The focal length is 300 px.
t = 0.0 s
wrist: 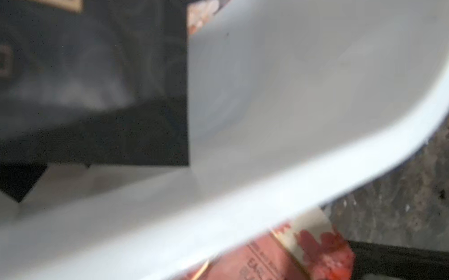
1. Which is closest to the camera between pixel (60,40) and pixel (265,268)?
pixel (60,40)
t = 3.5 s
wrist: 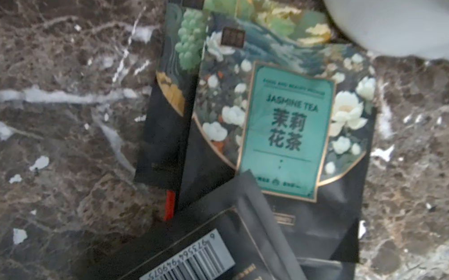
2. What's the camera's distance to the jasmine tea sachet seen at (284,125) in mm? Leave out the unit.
131
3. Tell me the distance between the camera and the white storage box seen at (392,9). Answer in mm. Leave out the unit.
124
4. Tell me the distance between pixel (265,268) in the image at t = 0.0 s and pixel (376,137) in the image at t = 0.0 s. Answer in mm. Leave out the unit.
67
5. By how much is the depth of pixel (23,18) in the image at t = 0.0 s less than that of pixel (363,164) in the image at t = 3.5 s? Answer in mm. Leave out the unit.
103
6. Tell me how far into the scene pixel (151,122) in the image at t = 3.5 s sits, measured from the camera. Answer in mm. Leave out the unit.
131
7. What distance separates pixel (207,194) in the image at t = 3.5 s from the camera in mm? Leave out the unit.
116
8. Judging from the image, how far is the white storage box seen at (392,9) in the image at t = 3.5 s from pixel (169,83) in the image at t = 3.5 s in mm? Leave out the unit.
88
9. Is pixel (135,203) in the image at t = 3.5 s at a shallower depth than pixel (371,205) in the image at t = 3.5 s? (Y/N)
Y.
